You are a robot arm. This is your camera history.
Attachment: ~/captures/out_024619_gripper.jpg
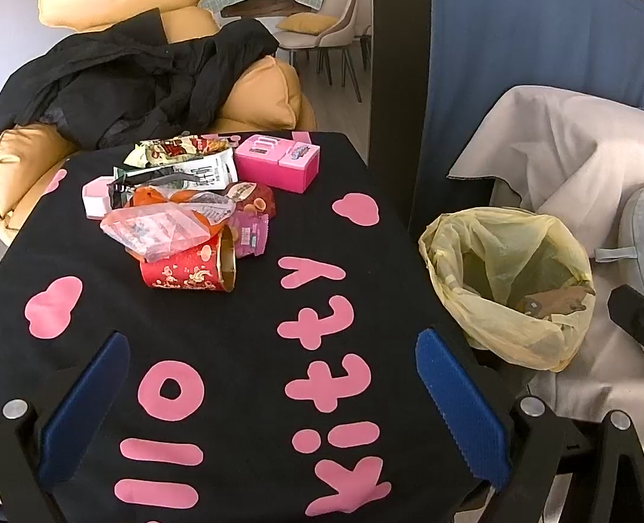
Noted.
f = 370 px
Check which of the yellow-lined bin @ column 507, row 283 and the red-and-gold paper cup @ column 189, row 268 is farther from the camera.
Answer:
the yellow-lined bin
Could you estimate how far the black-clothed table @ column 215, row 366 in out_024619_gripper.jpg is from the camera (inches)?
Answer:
~11.7 inches
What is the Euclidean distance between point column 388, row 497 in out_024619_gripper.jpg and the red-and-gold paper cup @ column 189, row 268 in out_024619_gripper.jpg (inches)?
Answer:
~10.1 inches
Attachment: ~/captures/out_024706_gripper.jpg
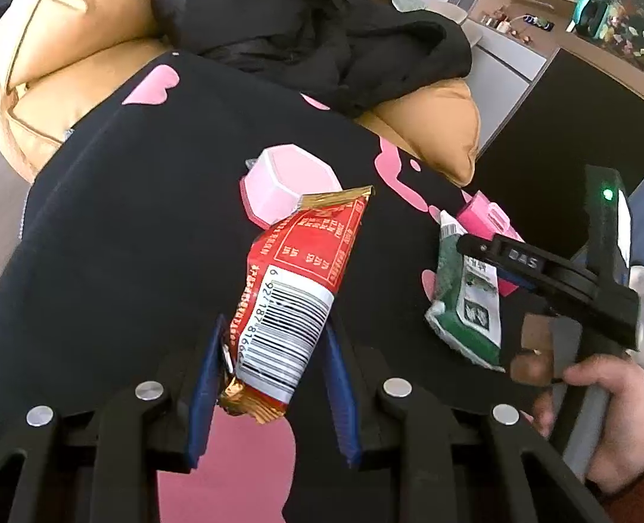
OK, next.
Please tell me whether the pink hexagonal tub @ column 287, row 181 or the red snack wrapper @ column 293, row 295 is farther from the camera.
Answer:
the pink hexagonal tub
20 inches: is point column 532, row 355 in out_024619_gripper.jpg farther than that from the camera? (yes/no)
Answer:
no
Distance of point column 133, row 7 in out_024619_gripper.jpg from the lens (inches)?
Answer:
~31.5 inches
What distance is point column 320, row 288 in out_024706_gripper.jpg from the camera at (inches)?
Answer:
~4.1 inches
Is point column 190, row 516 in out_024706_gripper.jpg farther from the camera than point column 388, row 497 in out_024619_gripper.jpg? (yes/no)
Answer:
no
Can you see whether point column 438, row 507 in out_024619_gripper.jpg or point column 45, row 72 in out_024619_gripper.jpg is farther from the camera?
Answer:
point column 45, row 72 in out_024619_gripper.jpg
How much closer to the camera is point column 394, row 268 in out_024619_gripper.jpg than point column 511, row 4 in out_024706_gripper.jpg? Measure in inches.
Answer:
80.0 inches
